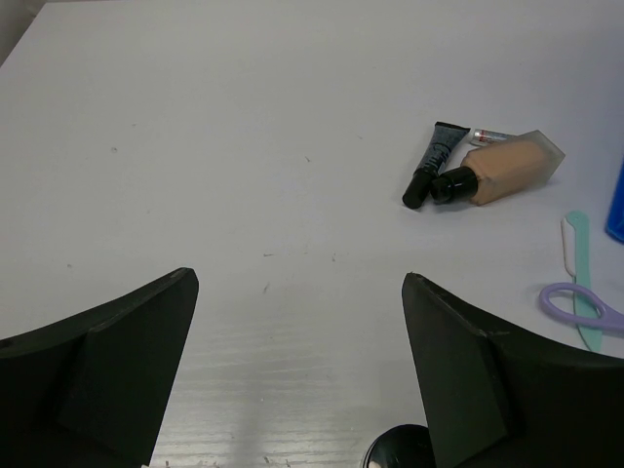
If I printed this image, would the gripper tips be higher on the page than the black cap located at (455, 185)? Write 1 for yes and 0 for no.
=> 0.
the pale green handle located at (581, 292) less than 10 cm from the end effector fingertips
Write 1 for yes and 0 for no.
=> 0
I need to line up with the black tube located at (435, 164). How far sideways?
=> 10 cm to the right.
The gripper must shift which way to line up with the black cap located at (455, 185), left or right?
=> Right.
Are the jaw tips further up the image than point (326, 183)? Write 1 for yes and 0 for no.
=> 0.
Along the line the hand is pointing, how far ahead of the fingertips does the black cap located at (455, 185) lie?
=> 12 cm.
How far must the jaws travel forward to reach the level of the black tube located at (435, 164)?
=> 15 cm.
